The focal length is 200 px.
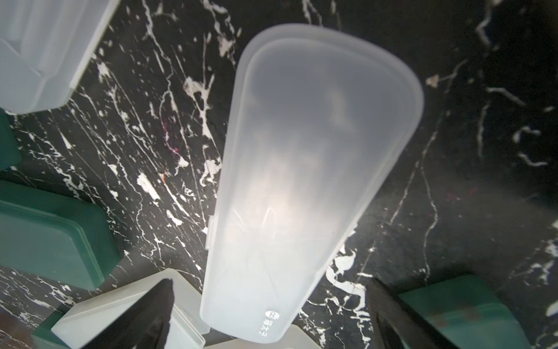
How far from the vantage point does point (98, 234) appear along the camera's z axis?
0.150 metres

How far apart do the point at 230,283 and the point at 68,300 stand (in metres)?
0.231

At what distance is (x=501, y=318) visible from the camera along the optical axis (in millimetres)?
106

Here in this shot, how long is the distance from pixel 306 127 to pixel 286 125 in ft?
0.034

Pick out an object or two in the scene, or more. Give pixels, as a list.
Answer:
- frosted clear case (302, 181)

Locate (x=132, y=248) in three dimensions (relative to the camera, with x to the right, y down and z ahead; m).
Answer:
(-0.119, 0.058, 0.169)

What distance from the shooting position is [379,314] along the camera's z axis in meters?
0.086

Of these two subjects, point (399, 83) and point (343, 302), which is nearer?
point (399, 83)

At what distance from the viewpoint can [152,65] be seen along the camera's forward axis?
0.324 feet

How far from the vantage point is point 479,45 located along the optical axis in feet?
0.251

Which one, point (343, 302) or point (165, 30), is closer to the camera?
point (165, 30)

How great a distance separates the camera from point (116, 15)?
91 millimetres

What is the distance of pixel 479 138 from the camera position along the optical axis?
9.1cm

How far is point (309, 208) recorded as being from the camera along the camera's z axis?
4.81 inches

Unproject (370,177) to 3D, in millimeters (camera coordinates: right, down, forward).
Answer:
(55, 1, 107)

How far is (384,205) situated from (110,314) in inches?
9.77

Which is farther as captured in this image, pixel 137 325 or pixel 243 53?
pixel 243 53
